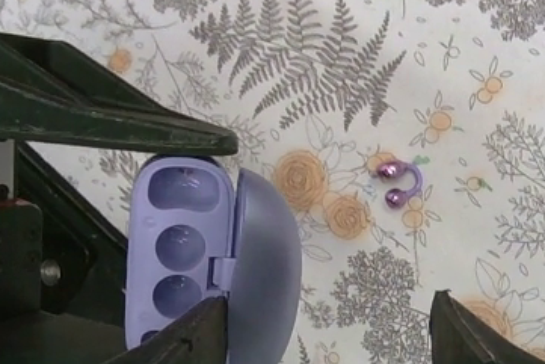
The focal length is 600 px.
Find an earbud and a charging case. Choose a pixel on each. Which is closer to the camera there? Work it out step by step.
Earbud: at (396, 168), depth ≈ 35.6 cm
Charging case: at (207, 239), depth ≈ 16.0 cm
Comparison: 16.0 < 35.6
Closer: charging case
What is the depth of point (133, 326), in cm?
16.5
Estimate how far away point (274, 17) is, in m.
0.396
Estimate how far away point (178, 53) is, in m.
0.423
